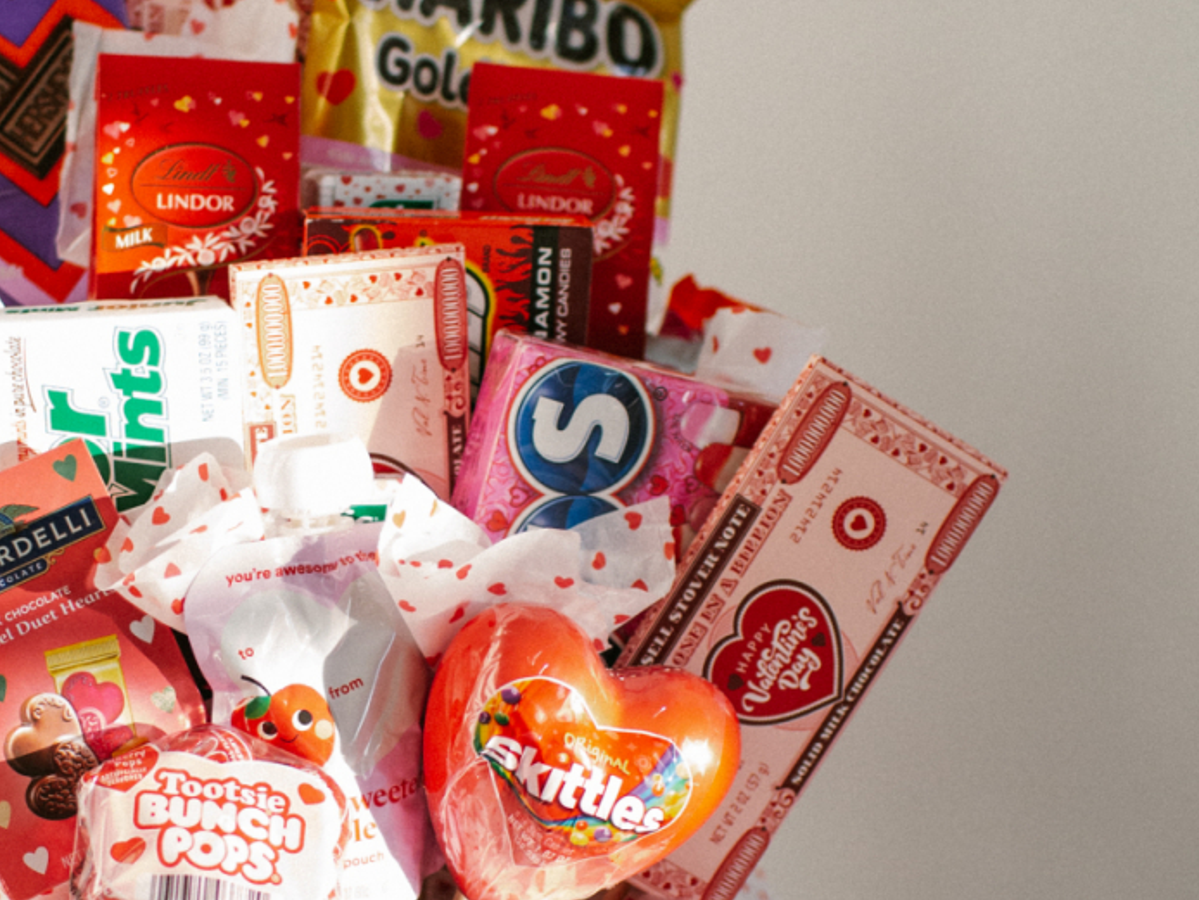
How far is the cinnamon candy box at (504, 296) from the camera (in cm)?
100.0
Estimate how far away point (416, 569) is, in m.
0.921
